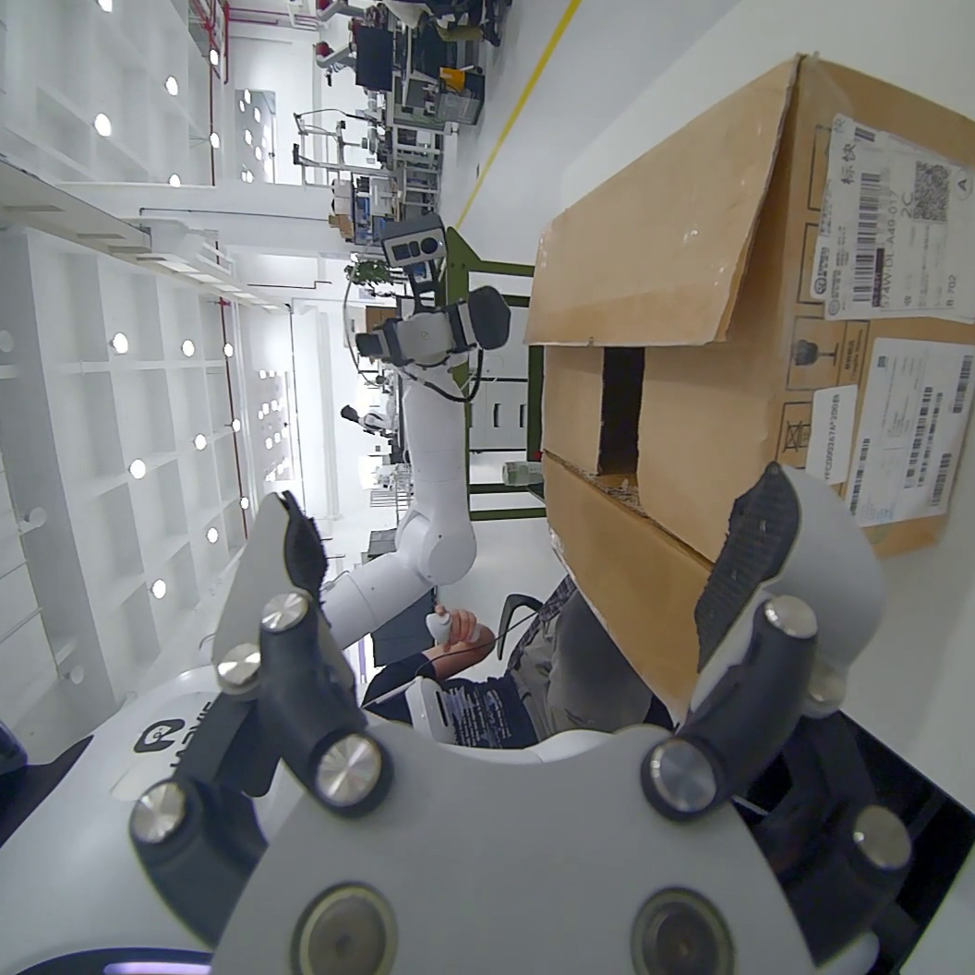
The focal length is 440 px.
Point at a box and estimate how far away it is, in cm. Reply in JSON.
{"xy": [780, 285], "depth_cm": 18.4}
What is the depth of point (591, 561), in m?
0.41
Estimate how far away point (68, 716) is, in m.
4.02
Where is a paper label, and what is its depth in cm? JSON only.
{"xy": [920, 387], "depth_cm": 22.1}
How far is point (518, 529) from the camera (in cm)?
339.9
